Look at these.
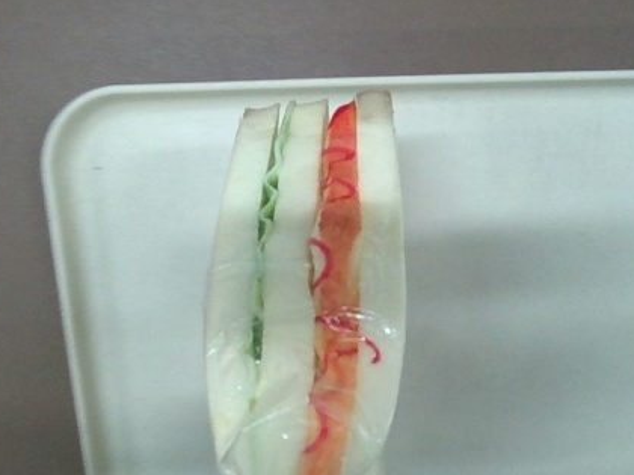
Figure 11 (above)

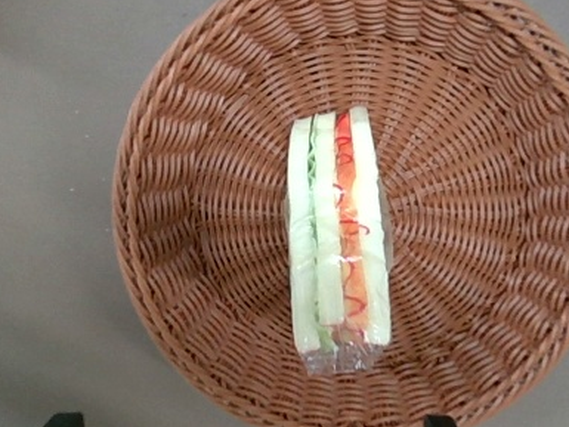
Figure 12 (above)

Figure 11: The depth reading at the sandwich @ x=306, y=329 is 5.3 inches.
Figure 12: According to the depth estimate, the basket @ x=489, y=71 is 13.6 inches from the camera.
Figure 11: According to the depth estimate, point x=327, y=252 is 5.7 inches from the camera.
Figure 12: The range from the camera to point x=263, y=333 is 15.6 inches.
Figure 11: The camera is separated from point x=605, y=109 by 9.7 inches.
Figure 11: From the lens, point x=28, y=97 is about 10.1 inches away.
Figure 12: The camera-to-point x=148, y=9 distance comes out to 15.0 inches.
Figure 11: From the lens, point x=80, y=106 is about 9.8 inches away.
